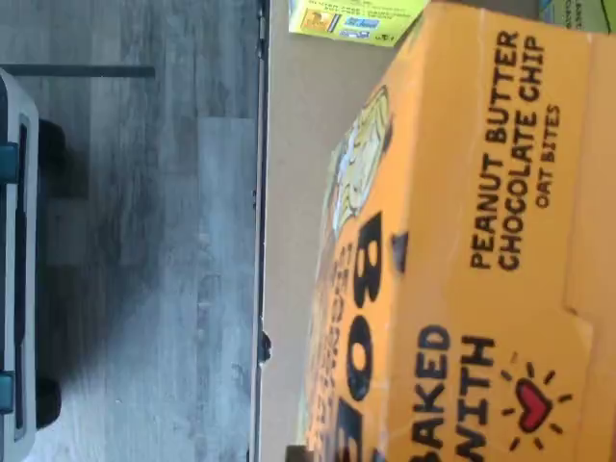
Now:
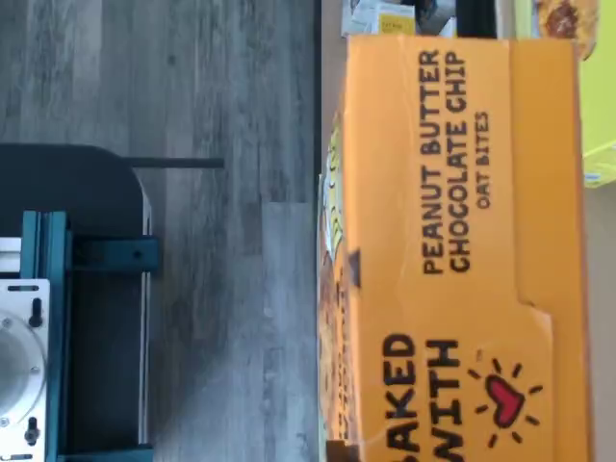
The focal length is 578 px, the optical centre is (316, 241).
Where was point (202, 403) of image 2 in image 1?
[130, 332]
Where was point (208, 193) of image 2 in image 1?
[137, 106]
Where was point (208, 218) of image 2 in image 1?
[137, 133]
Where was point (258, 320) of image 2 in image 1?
[192, 246]
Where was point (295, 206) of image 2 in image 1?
[235, 121]
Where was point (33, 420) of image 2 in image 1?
out of view
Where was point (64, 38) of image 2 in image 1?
out of view
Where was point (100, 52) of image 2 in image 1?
out of view
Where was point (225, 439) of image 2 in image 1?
[155, 369]
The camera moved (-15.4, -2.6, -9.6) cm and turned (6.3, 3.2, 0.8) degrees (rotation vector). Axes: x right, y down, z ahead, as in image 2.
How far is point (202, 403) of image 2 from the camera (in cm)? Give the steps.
Match in image 1: (130, 332)
Lens distortion: small
With the camera's turn undone = (130, 332) rotated by (-6.3, -3.2, -0.8) degrees = (90, 404)
Parallax in x = 90 - 202 = -112 px
Pixels from centre = 90 - 316 = -226 px
Depth = (focal length * move right - pixels from centre * move ahead) / parallax = (578 * (-15.4) - (-226) * (-9.6)) / (-112) = (-8901.2 - 2169.6) / (-112) = -11070.8 / (-112) = 98.8 cm
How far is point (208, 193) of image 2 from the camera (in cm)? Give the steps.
Match in image 1: (137, 106)
Lens distortion: small
With the camera's turn undone = (137, 106) rotated by (-6.3, -3.2, -0.8) degrees = (103, 172)
Parallax in x = 103 - 208 = -105 px
Pixels from centre = 103 - 316 = -213 px
Depth = (focal length * move right - pixels from centre * move ahead) / parallax = (578 * (-15.4) - (-213) * (-9.6)) / (-105) = (-8901.2 - 2044.8) / (-105) = -10946 / (-105) = 104.2 cm
